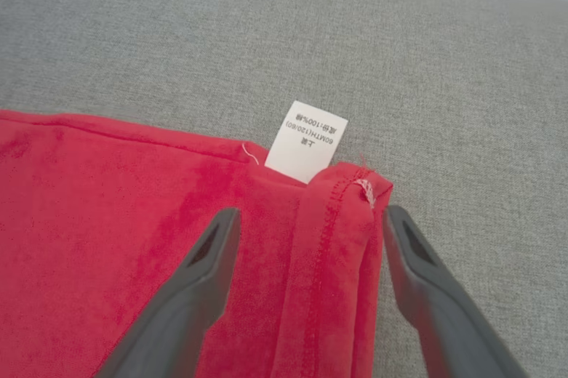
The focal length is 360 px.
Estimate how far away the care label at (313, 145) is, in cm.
16.2
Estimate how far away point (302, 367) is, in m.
0.125
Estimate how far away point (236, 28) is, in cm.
20.5
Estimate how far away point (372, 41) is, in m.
0.213
